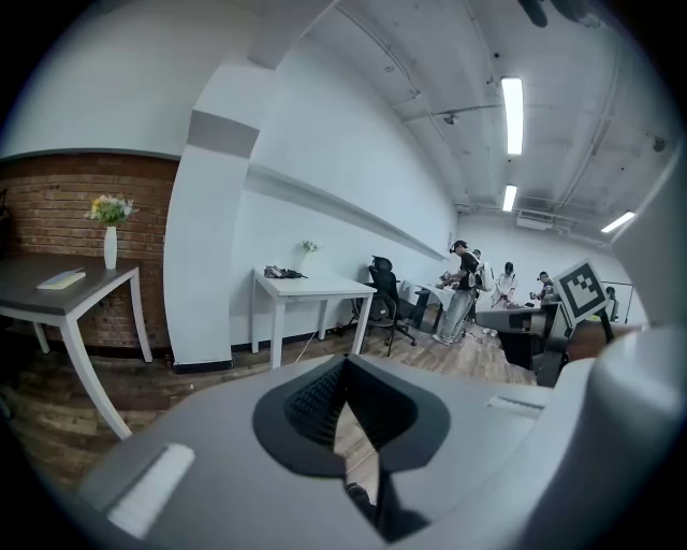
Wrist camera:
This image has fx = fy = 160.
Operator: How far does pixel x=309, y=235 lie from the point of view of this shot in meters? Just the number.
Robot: 1.45
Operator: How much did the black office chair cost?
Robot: The photo can't show what the chair cost, so I can't tell.
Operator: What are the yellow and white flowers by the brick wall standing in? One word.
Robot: Vase
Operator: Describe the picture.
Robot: A wide-angle view from a gripper shows a white-walled room with tables, flowers, an office chair and several people in the background.
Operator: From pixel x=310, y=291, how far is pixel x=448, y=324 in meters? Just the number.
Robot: 2.43
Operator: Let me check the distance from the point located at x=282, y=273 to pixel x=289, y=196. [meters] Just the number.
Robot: 0.69
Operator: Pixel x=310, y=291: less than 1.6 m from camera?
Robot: yes
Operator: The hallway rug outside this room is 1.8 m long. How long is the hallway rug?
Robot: 1.8 m
